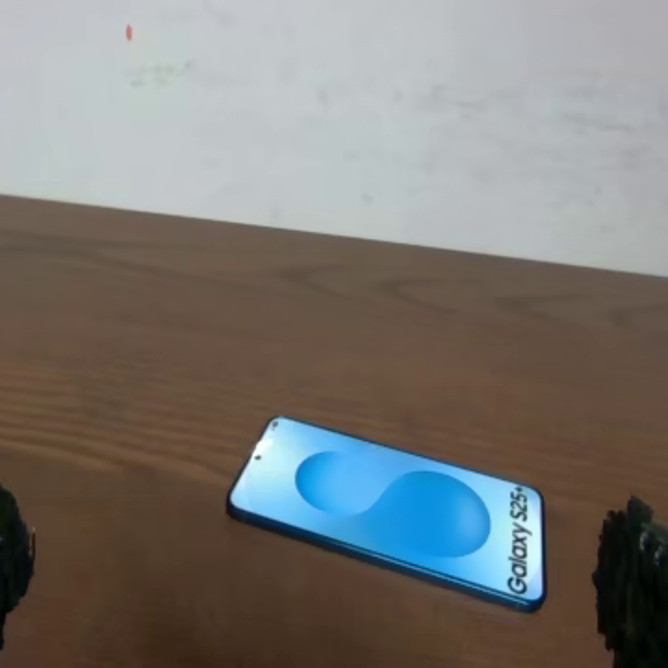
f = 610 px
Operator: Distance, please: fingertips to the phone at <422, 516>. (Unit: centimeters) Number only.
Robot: 22.8
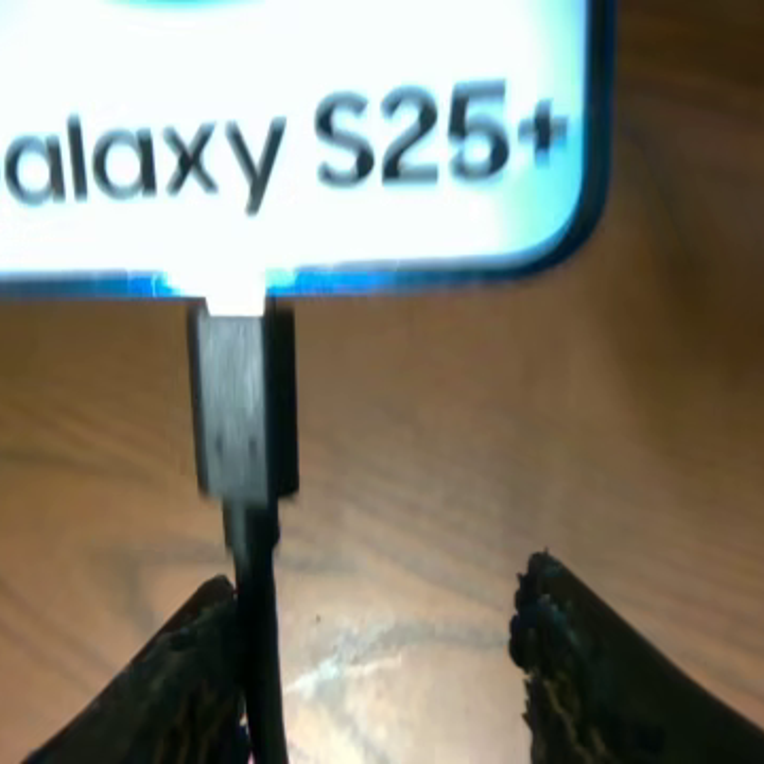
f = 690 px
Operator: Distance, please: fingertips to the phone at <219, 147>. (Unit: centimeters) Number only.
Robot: 6.5
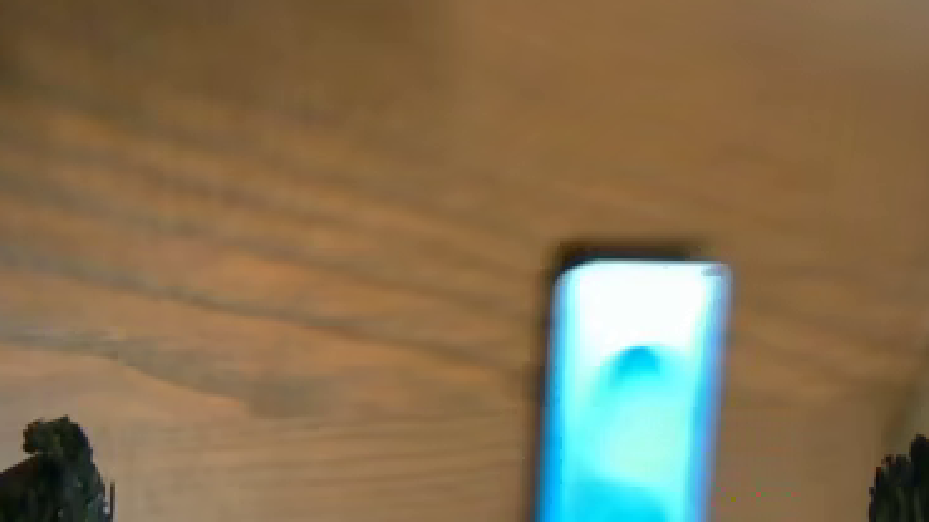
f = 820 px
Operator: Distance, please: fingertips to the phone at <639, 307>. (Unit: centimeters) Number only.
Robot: 18.1
